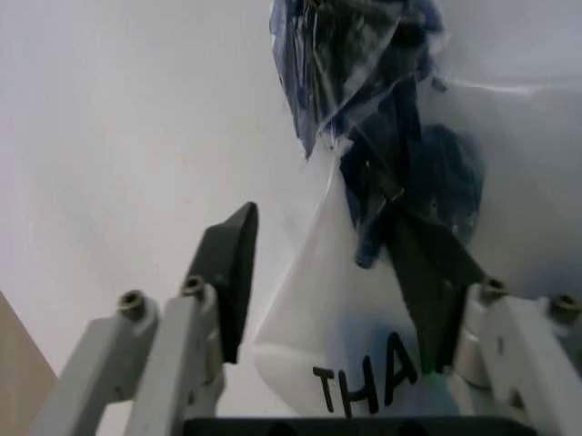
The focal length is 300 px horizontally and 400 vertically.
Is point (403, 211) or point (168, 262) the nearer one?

Closer: point (403, 211)

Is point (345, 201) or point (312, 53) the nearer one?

Closer: point (312, 53)

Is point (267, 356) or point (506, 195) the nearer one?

Closer: point (506, 195)

